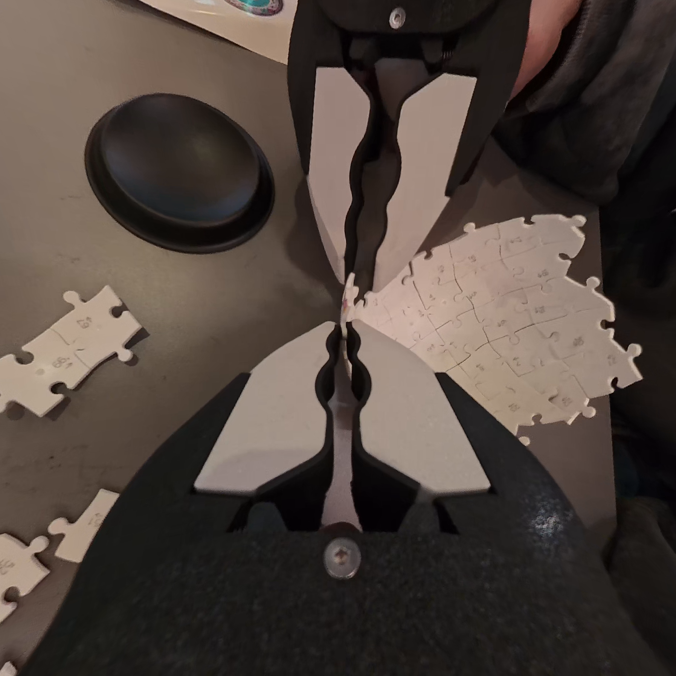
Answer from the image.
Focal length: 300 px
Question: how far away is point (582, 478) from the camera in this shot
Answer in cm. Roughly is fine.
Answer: 23 cm

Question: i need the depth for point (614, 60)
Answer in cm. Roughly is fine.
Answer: 19 cm

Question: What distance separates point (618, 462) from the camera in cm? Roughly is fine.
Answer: 35 cm

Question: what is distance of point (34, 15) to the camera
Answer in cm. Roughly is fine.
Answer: 16 cm

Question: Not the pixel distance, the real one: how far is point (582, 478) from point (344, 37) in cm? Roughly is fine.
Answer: 32 cm

